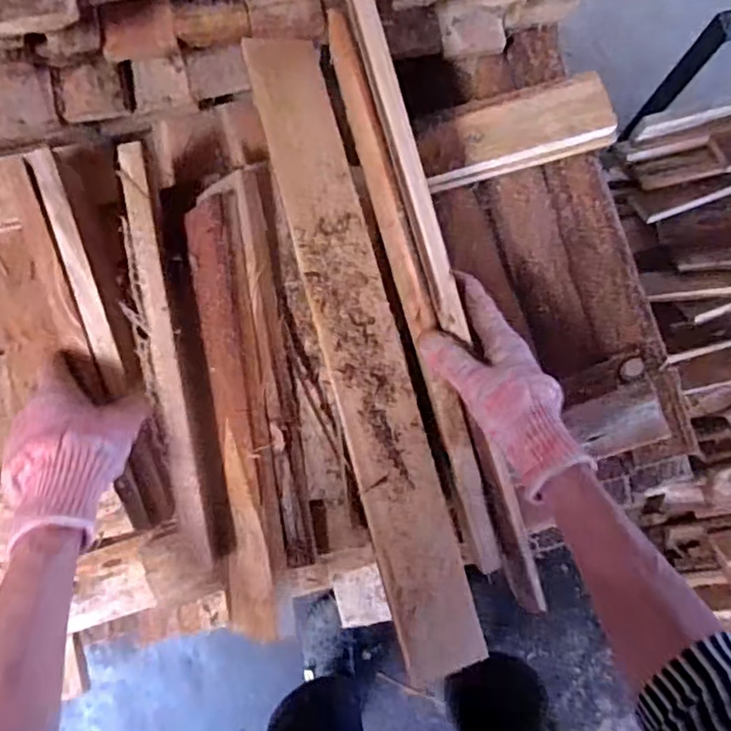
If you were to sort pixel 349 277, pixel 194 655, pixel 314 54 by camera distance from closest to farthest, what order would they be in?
1. pixel 349 277
2. pixel 314 54
3. pixel 194 655

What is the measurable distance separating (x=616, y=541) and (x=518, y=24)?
1.684 feet

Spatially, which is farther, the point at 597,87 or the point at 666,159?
the point at 666,159

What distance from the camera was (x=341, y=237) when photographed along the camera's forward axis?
52.0 cm

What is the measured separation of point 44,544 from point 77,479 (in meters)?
0.05

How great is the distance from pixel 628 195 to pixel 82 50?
0.87 m

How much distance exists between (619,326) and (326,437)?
31.9 cm

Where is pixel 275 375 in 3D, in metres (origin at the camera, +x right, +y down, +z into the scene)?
(-0.076, 0.008, 0.518)

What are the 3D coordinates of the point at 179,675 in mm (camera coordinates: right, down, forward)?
(-348, 579, 1154)

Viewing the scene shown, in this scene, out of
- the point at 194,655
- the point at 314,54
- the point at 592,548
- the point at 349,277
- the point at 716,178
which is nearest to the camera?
the point at 592,548

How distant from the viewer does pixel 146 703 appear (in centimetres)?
114.5

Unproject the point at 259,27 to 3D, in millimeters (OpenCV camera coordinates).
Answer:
(-92, -294, 537)

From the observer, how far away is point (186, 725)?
1.15 m

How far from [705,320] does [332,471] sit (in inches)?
30.95

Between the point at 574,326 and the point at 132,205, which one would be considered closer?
the point at 132,205

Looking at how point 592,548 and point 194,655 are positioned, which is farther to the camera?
point 194,655

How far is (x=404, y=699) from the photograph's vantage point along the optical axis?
115.9 cm

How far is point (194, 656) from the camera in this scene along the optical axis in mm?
1166

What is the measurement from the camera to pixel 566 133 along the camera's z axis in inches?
23.94

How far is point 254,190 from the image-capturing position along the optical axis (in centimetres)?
54.4

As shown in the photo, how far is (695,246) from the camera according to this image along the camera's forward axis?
1020 millimetres

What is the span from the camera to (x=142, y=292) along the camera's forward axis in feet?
1.65

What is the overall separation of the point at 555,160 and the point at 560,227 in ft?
0.23
